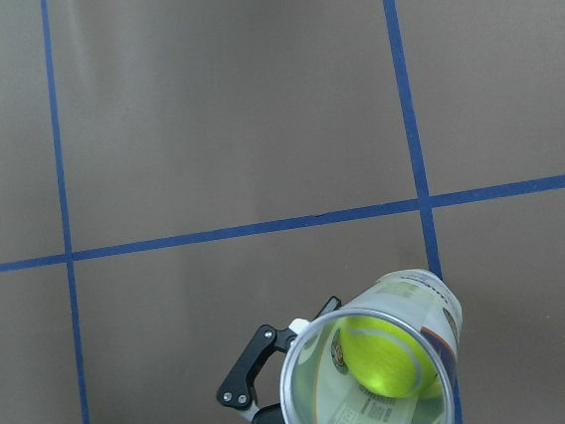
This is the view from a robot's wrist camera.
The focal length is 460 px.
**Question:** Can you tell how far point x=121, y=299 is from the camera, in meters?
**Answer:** About 0.506 m

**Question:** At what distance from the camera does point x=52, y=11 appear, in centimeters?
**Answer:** About 55.0 cm

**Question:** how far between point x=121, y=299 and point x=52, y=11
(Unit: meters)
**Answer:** About 0.350 m

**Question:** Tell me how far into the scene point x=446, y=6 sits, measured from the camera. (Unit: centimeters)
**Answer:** About 38.3 cm

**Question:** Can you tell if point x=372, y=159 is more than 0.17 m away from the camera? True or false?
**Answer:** True

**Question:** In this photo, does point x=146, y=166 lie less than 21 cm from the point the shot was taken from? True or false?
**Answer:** False

